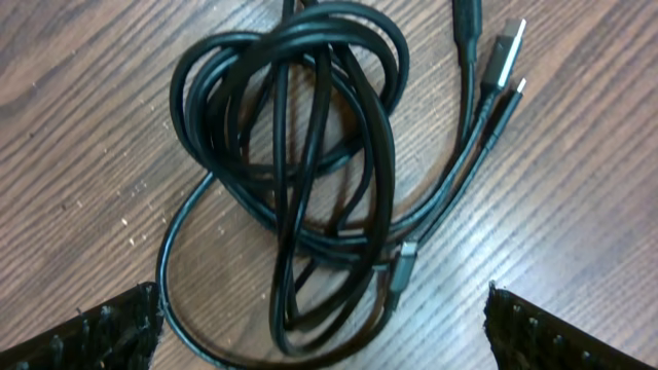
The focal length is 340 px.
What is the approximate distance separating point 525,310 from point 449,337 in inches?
5.06

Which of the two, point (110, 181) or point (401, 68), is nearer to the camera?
point (401, 68)

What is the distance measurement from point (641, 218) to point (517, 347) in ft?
0.54

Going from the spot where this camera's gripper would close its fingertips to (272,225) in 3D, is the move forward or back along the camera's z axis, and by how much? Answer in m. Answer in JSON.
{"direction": "forward", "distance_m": 0.068}

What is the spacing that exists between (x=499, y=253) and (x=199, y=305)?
16.5 cm

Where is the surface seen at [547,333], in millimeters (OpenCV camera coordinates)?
(46, 32, 70)

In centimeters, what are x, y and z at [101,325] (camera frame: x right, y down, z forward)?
(-4.8, 2.9, 7.0)

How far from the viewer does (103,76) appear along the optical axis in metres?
0.16

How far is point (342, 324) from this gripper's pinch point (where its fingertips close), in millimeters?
93

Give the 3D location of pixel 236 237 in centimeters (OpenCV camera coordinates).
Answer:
(-4.8, 2.7, 17.3)

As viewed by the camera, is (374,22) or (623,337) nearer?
(374,22)

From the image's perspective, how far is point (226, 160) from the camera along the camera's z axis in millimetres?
138

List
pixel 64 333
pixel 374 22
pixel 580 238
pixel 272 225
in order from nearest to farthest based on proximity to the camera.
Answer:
pixel 64 333, pixel 374 22, pixel 272 225, pixel 580 238

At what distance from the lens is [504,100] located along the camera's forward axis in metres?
0.17

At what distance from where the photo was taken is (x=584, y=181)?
7.02 inches

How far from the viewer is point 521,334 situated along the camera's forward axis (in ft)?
0.26

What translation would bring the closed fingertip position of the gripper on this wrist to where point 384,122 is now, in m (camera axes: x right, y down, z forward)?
(0.017, -0.052, 0.002)

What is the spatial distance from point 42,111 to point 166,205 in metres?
0.07

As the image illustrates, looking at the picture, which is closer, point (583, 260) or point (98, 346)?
point (98, 346)

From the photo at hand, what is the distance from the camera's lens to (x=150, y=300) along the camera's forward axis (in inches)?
3.50

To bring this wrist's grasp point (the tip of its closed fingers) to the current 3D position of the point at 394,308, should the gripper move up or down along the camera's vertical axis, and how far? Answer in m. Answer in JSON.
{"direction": "down", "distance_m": 0.031}

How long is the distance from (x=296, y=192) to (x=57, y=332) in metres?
0.06

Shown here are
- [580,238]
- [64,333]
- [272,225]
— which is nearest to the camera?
[64,333]

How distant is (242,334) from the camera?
0.18 m

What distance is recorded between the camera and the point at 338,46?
10.5cm

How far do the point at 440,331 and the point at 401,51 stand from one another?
15.4 centimetres

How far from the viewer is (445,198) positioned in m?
0.17
